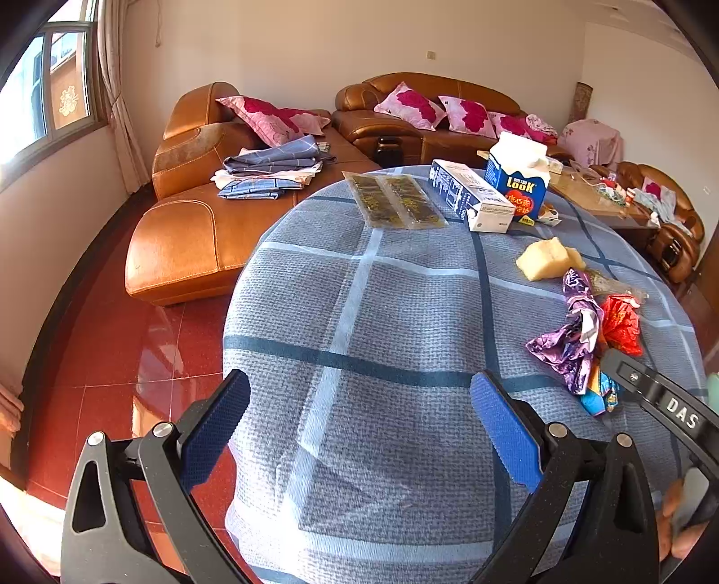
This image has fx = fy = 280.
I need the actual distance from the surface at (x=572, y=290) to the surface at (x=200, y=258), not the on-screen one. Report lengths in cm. Estimated: 84.8 centimeters.
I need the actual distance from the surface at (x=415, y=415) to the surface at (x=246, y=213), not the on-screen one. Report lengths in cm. Estimated: 79.5 centimeters.
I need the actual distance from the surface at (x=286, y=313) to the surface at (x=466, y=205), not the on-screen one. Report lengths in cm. Estimated: 22.6 centimeters.
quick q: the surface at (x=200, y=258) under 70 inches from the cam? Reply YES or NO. YES
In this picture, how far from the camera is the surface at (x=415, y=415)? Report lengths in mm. Depth: 140 millimeters.
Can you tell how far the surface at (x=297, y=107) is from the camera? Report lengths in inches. Looks like 79.5 inches.
